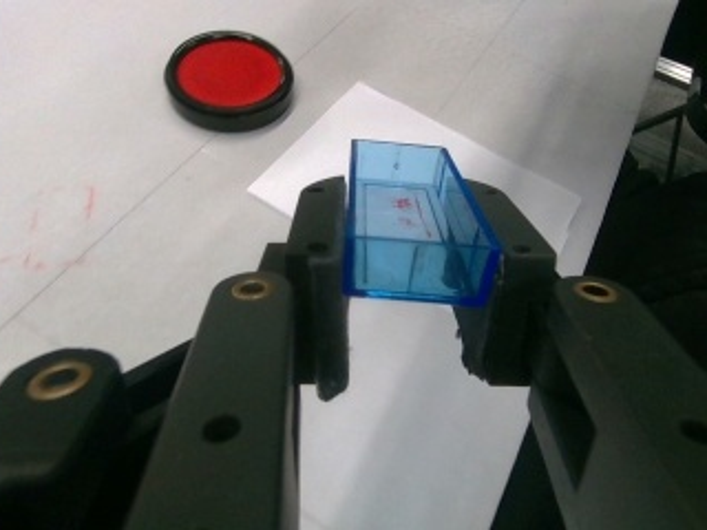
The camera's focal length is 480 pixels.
- Find the real distance, not the image one, between the point at [89, 319] and the point at [420, 310]. Answer in inches. Tell me briefly.
- About 5.5 inches apart.
- Distance between the point at [617, 363] and the point at [487, 164] please
Answer in inches. Tell me briefly.
- About 8.7 inches.
- Tell me the distance from the viewpoint to the point at [487, 164]. Answer in inches. Tell me briefly.
- About 10.5 inches.
- Q: distance between the point at [359, 314] and the point at [359, 82]? Answer in inches. Tell me briefly.
- ~6.0 inches
- How far into the scene is the point at [617, 363], counting from the camera? Answer in inches. Tell me briefly.
- Roughly 2.4 inches.
- What's the depth to the point at [89, 319]? Answer in inches. Tell me briefly.
- About 7.8 inches.
- Tell me the distance from the camera to the point at [359, 314]. Answer in inches. Tell me briefly.
- I'd say 8.4 inches.
